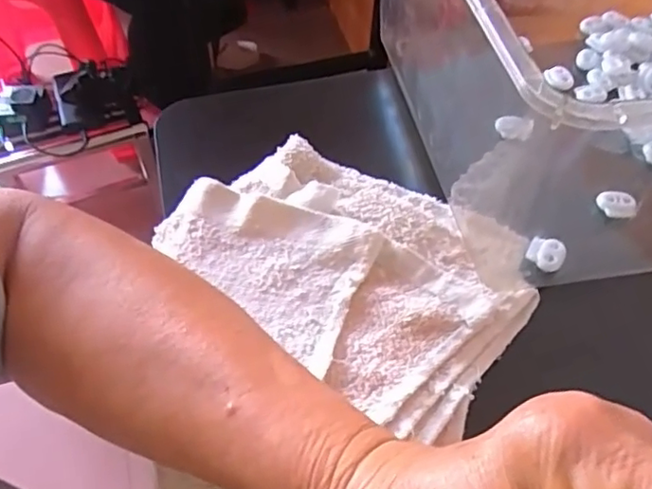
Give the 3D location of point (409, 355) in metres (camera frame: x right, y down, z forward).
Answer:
(0.042, 0.055, 0.296)

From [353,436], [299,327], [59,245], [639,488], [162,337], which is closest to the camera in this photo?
[639,488]

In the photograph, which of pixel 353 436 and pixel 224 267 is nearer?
pixel 353 436

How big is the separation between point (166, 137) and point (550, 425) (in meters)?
0.364

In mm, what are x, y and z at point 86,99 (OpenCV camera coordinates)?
(-426, -258, 1064)

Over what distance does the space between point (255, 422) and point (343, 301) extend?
111 millimetres

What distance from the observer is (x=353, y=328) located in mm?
302

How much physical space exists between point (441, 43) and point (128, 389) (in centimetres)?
23.1

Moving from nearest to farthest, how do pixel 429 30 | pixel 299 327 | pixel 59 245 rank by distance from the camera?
1. pixel 59 245
2. pixel 299 327
3. pixel 429 30

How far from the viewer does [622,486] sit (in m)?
0.134

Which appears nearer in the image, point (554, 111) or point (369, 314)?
point (554, 111)

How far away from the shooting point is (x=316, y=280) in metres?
0.316

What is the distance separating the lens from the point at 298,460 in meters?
0.195

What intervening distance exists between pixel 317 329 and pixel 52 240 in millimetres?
132

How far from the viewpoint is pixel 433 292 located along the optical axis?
0.317m

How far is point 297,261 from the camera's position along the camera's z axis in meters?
0.323

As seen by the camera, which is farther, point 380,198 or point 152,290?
point 380,198

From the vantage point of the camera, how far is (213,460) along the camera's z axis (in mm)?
213

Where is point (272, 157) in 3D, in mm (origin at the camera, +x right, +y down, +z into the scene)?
(-33, -53, 367)

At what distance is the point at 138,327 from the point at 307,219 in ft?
0.405

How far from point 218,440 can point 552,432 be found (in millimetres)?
117

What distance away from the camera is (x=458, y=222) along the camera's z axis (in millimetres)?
354

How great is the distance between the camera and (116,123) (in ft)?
3.492
